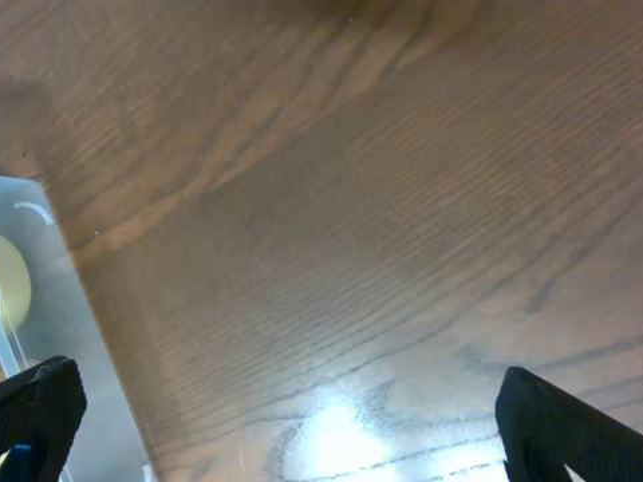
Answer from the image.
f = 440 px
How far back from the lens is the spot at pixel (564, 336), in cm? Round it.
It's about 29 centimetres away.
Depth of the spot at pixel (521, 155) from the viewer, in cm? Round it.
It's about 28 centimetres away.
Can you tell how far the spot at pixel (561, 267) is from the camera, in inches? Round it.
11 inches, roughly.
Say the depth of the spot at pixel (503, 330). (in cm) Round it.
The spot at pixel (503, 330) sits about 29 centimetres away.
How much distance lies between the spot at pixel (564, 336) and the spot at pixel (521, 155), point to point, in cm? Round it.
That's roughly 12 centimetres.
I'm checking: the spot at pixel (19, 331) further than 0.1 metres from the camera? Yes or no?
Yes
